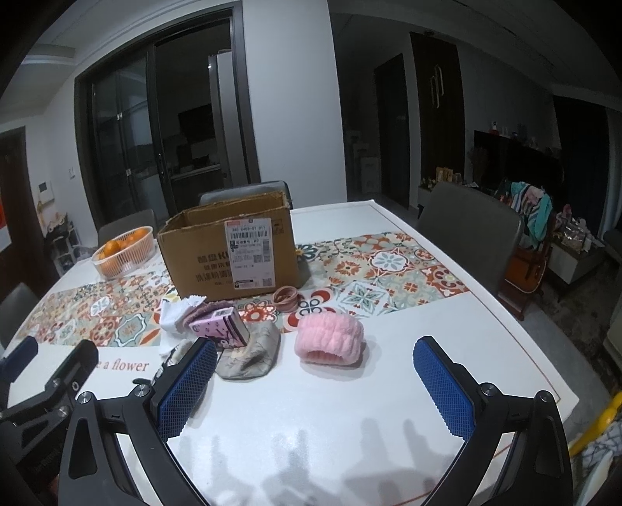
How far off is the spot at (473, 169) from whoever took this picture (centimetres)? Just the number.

222.9

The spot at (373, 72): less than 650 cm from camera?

Yes

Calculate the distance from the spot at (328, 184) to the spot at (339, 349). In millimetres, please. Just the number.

1507

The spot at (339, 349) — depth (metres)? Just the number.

0.252

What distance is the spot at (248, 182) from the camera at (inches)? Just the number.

62.1

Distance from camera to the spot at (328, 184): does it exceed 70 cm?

Yes

